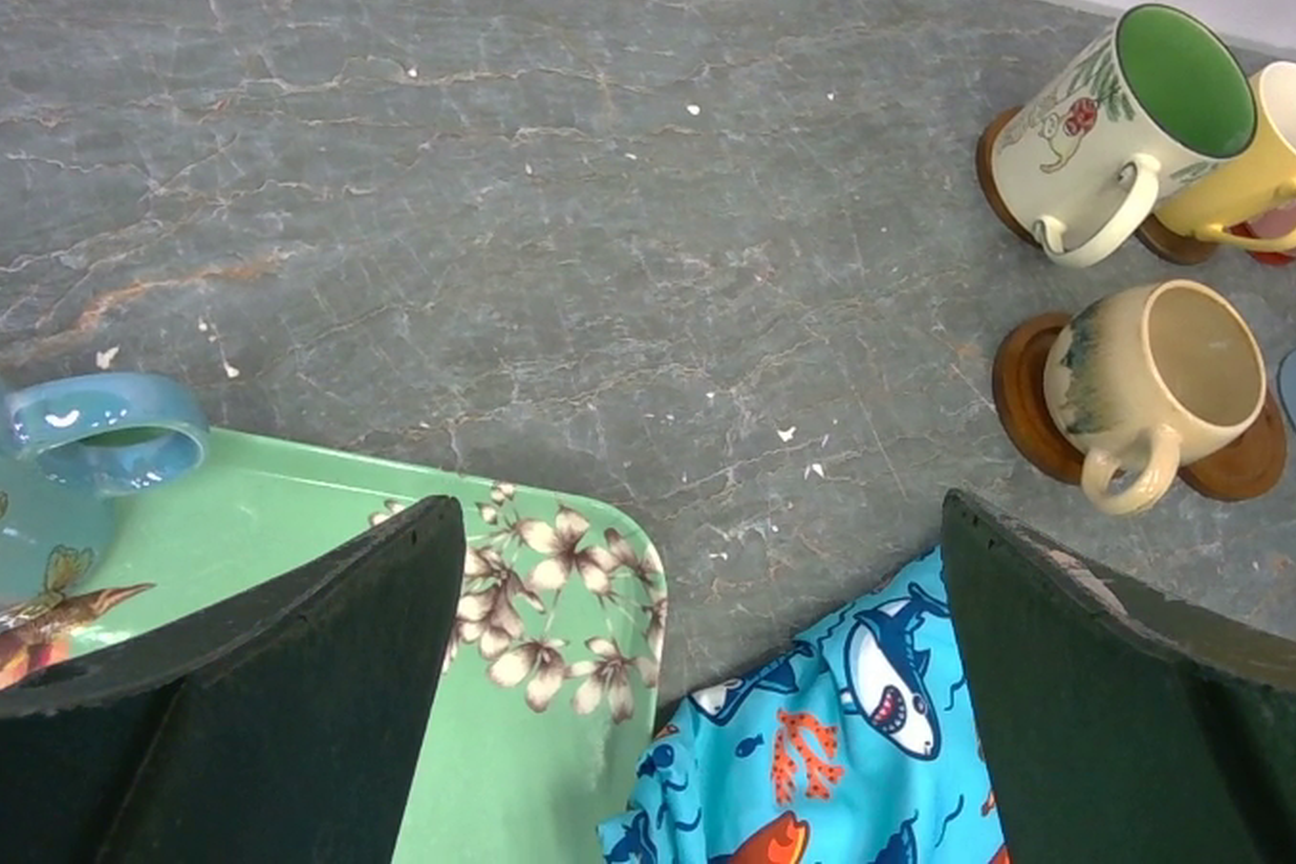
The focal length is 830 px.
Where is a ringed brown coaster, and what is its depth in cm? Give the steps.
Location: (1042, 444)
Edge pixels: (1028, 320), (1042, 470)
Apparent size = √((1042 - 1028)² + (470 - 320)²) = 151 px
Actual size ≈ 9.3 cm
Depth = focal length × actual size / apparent size = 830 × 9.3 / 151 = 51.1 cm
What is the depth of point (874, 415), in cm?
46.4
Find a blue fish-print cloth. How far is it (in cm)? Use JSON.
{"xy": [811, 763], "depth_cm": 36.7}
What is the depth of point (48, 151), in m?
0.365
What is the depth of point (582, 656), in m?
0.370
